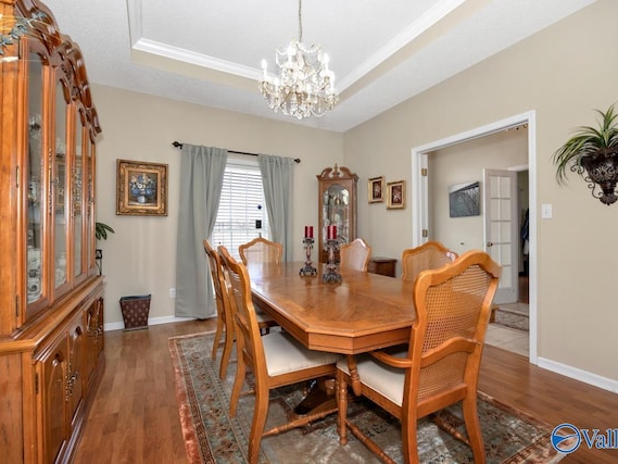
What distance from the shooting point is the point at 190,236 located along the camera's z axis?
3.84m

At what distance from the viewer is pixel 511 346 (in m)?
2.86

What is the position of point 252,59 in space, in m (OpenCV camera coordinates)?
(-0.60, -1.85, 3.35)

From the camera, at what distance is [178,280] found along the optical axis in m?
3.79

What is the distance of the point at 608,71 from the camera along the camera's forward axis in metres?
2.09

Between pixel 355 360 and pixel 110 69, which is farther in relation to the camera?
pixel 110 69

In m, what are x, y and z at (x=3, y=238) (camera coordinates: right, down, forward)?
(-1.04, 0.02, 1.08)

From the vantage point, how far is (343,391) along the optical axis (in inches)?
59.3

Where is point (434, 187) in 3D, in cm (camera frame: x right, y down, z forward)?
(216, -76, 525)

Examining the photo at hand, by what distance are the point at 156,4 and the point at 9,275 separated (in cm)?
248

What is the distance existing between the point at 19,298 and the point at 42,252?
12.6 inches

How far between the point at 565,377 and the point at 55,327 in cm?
316

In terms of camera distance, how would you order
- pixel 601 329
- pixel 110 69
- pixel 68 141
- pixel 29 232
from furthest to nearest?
1. pixel 110 69
2. pixel 601 329
3. pixel 68 141
4. pixel 29 232

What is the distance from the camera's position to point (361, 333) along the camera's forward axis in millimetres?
1141

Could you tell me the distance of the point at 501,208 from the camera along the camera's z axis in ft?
14.8

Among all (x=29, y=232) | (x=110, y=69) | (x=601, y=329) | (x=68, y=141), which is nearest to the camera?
(x=29, y=232)

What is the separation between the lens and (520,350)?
9.01 feet

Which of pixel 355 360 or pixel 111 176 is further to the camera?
pixel 111 176

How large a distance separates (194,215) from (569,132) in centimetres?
374

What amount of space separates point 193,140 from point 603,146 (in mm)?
3984

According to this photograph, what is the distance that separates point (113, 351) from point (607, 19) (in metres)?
4.66

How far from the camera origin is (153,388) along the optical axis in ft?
7.12

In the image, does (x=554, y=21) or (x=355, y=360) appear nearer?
(x=355, y=360)
